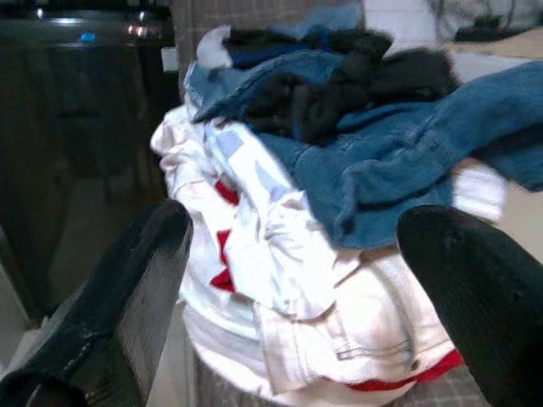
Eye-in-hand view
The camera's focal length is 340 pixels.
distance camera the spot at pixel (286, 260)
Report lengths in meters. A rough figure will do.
0.23 meters

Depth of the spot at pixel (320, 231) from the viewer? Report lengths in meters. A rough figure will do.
0.22 meters

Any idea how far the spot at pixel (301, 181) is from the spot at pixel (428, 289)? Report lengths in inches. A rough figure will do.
6 inches

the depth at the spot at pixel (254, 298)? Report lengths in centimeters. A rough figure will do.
25 centimeters

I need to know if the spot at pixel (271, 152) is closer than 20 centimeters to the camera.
no

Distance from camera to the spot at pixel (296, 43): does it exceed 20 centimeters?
yes

